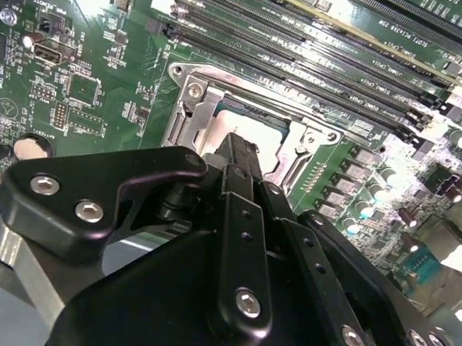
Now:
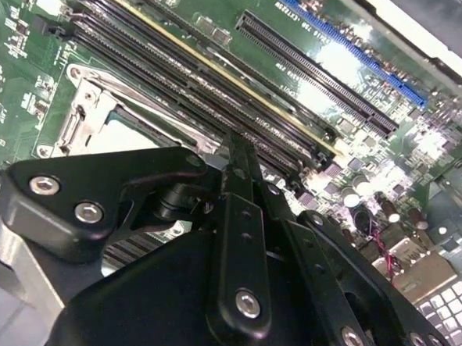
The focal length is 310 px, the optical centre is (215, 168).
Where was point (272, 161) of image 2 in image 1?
[380, 118]
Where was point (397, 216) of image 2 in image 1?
out of view
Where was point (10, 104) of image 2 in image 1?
[110, 116]
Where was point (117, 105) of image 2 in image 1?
[224, 94]
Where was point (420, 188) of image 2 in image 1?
out of view
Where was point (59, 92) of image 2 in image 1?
[161, 94]
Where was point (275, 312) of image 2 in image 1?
on the gripper
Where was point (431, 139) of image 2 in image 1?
out of view
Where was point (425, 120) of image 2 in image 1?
out of view
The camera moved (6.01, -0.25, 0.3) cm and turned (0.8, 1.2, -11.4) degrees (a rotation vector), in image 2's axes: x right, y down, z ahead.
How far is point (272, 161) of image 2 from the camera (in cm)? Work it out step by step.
In image 1: (380, 118)
Lens distortion: small
With the camera's turn undone = (380, 118) rotated by (-0.8, -1.2, 11.4) degrees = (378, 155)
Disparity in x = 378 - 272 = 106 px
Pixels from centre = 378 - 215 = 163 px
Depth = (focal length * move right - pixels from centre * move ahead) / disparity = (310 * 6.01 - 163 * 0.3) / 106 = (1863.1 - 48.9) / 106 = 1814.2 / 106 = 17.1 cm
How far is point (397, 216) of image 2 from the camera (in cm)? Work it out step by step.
In image 1: out of view, so can't triangulate
Depth: about 16.6 cm
